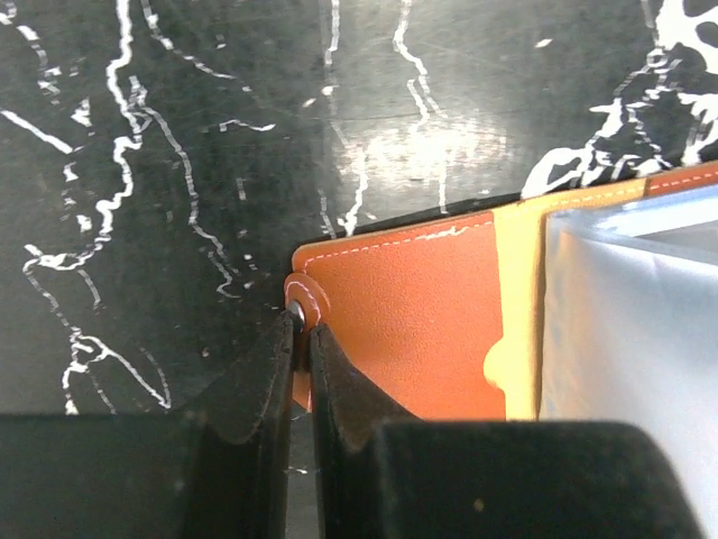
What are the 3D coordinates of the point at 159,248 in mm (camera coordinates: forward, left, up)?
(133, 57, 6)

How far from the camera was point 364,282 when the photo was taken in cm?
14.2

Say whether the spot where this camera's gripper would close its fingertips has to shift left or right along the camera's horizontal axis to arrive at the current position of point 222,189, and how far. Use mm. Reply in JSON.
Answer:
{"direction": "left", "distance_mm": 19}

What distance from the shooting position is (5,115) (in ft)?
0.362

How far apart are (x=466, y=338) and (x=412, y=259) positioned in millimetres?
33

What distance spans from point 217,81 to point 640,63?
10.7 cm

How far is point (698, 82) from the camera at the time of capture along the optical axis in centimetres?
13.6

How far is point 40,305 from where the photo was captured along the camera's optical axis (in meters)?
0.135

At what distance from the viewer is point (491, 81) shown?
12.7 centimetres

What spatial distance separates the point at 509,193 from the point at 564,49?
1.50 inches

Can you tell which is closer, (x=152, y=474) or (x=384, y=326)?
(x=152, y=474)

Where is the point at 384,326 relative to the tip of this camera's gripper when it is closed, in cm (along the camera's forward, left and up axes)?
(0.1, -2.5, 0.2)

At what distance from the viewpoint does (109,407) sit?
157 mm

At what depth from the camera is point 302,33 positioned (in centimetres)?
11.4

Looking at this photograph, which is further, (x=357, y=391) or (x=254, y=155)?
(x=254, y=155)

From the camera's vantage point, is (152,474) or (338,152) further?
(338,152)

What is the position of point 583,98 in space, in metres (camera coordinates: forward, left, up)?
(0.133, -0.058, 0.045)

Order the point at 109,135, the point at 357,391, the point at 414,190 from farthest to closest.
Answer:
the point at 414,190 → the point at 109,135 → the point at 357,391

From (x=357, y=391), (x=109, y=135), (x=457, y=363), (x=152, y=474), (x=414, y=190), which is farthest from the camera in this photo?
(x=457, y=363)

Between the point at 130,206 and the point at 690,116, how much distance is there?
0.154 meters

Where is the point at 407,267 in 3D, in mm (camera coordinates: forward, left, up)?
(143, -14, 0)

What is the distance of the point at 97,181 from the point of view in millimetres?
121

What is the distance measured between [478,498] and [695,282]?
128 millimetres

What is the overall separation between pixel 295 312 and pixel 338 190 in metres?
0.038

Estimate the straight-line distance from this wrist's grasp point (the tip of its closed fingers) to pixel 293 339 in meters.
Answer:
0.015

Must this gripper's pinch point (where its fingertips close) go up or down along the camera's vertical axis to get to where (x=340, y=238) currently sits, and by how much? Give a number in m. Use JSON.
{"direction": "up", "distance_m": 0.028}

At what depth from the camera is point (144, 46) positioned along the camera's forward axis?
0.109 m
